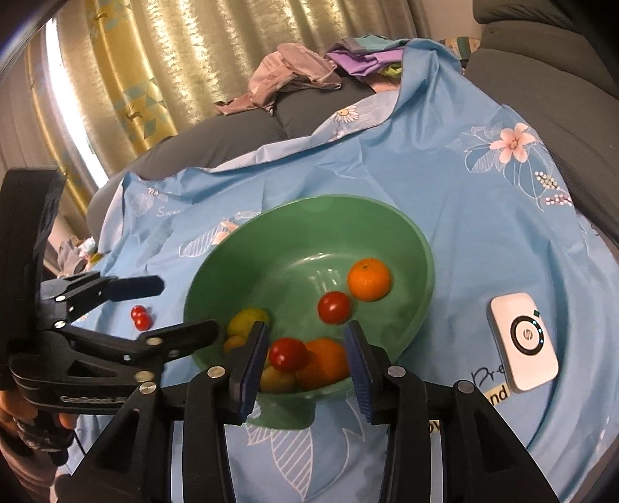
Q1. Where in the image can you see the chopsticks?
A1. Can't see any chopsticks.

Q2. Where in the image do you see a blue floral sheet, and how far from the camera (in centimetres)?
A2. (x=387, y=186), 37.8 centimeters

